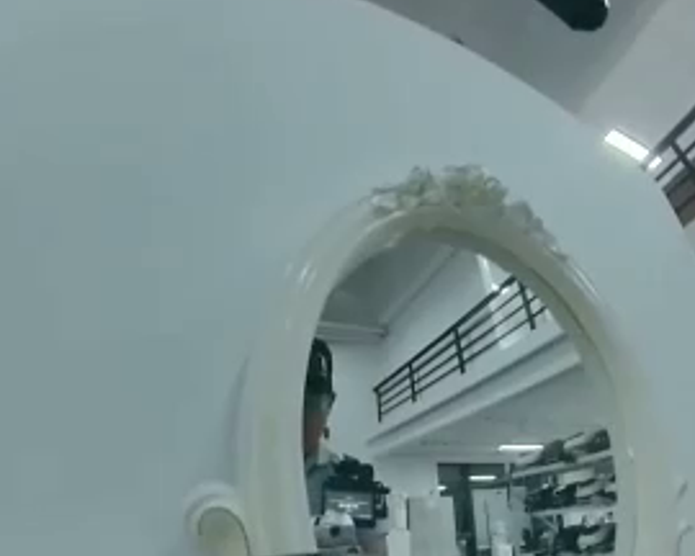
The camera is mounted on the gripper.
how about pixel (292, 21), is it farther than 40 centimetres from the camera yes
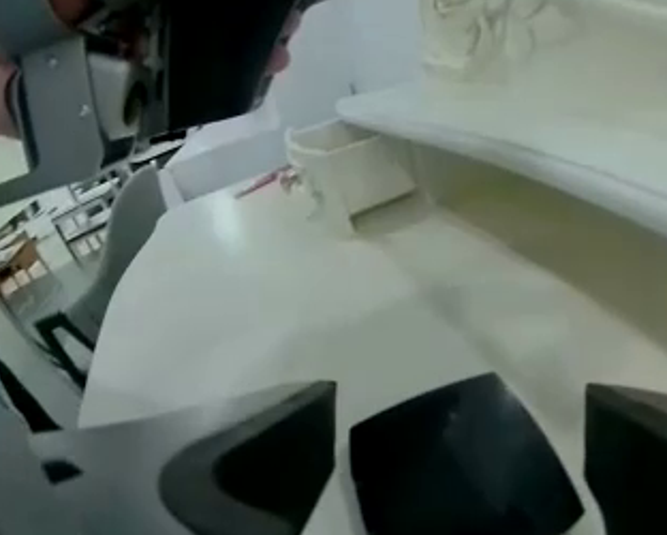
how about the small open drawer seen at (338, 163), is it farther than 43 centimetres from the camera no
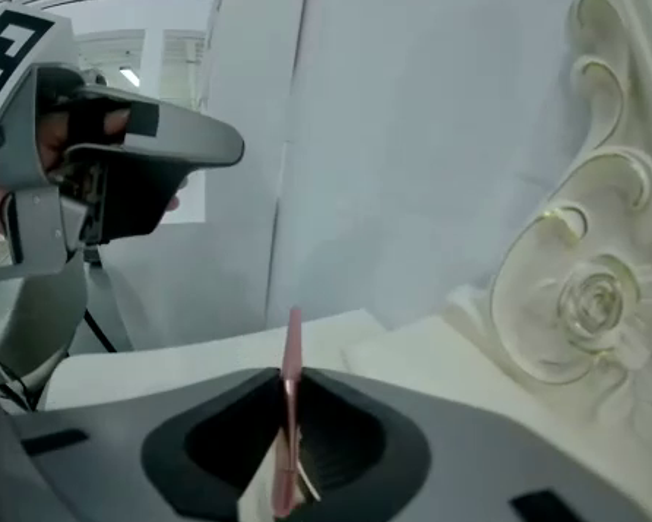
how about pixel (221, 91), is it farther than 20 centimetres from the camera yes
